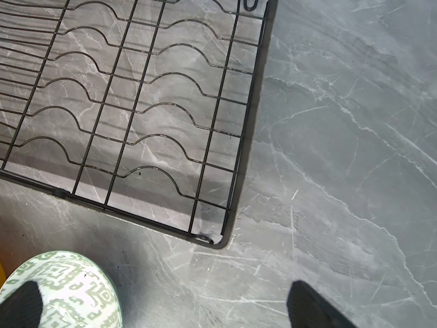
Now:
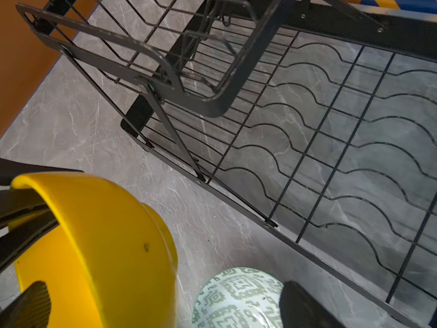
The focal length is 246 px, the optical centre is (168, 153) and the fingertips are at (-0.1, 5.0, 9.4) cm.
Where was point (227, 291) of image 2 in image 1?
[43, 285]
